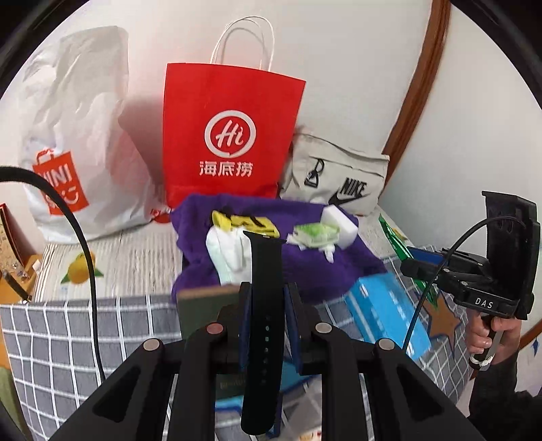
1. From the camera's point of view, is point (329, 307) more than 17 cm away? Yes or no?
Yes
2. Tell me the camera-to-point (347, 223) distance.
I'd estimate 38.5 cm.
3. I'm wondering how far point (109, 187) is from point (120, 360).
It's about 22.3 cm.
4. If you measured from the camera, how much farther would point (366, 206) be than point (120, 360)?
About 35.7 cm.
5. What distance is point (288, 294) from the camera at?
I'd say 10.7 cm.
